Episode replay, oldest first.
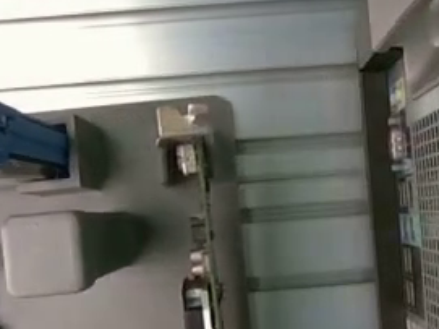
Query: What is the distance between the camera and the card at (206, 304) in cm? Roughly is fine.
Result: 29
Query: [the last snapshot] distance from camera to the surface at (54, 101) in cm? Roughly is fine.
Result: 38
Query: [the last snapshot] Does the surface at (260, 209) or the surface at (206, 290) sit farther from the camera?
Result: surface at (260, 209)
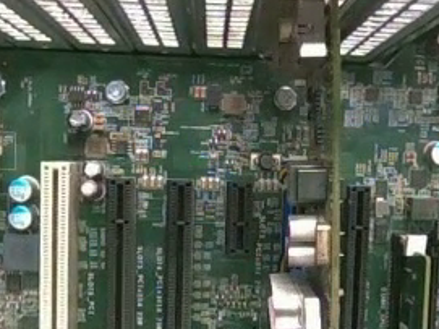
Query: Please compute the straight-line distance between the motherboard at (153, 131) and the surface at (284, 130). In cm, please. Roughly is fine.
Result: 5
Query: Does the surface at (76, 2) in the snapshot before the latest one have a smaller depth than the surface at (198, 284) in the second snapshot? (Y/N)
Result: N
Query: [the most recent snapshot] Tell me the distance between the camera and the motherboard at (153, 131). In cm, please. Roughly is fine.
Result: 23
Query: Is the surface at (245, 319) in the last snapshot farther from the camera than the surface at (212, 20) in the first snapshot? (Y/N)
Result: N
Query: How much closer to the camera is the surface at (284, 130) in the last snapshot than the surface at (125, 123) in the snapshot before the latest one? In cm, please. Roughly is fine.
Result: 14
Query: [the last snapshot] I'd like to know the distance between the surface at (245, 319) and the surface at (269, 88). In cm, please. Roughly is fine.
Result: 8
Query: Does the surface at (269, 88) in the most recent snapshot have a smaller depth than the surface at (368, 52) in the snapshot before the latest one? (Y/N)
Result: Y
